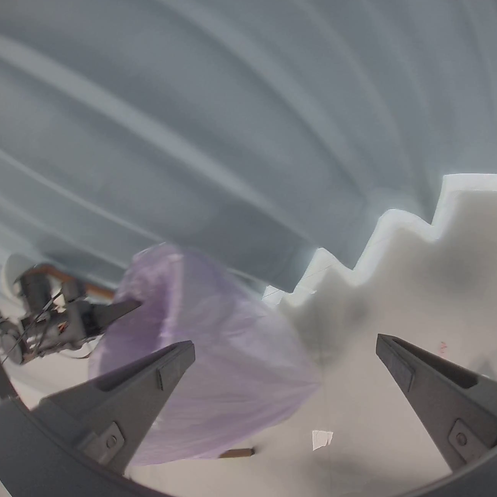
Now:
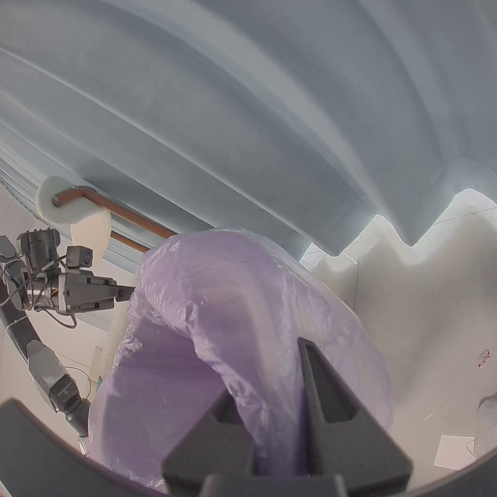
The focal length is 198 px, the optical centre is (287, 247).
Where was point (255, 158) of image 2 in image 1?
[202, 223]
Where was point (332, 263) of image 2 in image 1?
[291, 298]
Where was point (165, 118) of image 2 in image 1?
[118, 197]
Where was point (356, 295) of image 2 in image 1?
[317, 322]
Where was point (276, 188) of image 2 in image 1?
[224, 245]
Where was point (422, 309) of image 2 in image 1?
[375, 320]
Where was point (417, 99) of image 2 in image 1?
[328, 151]
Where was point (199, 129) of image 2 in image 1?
[149, 204]
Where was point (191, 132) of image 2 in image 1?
[143, 208]
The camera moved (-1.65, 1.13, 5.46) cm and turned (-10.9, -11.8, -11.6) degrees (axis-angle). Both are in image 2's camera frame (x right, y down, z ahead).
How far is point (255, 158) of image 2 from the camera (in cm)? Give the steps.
Same point in image 1: (202, 223)
Lens distortion: too large to triangulate
Depth: about 34.6 cm
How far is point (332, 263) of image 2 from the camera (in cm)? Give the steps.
Same point in image 1: (291, 298)
Lens distortion: small
Without the rotation = (291, 298) rotated by (10.9, 11.8, 11.6) degrees = (325, 264)
Disparity in x = 325 - 332 = -7 px, too small to triangulate
Depth: about 59.2 cm
